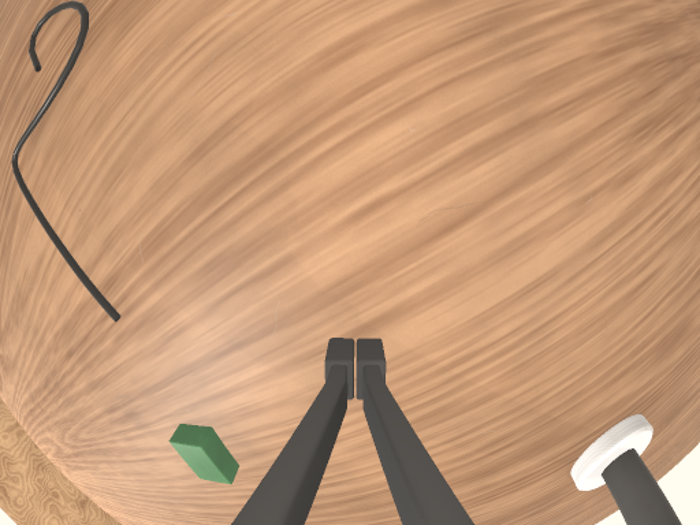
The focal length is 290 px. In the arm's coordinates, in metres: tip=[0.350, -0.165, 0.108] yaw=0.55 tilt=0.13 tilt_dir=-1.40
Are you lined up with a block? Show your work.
Block: at (204, 453)
Going straight down, the gripper lands at: (357, 333)
Error right in the picture ≈ -0.097 m
Error up in the picture ≈ -0.092 m
Picture right, in the arm's axes = (cos(yaw), sin(yaw)) = (cos(0.55), sin(0.55)) = (0.853, 0.523)
Picture up, in the arm's axes = (-sin(yaw), cos(yaw)) = (-0.523, 0.853)
Move = error right × picture right + error up × picture up = -0.097 × (0.853, 0.523) + (-0.092) × (-0.523, 0.853) = (-0.035, -0.129) m
New position = tip + move = (0.350, -0.165) + (-0.035, -0.129) = (0.315, -0.294) m
Length of the move = √((-0.035)² + (-0.129)²) = 0.134 m
Lined up (within 0.02 m)? 0.134 ≥ 0.02, so no
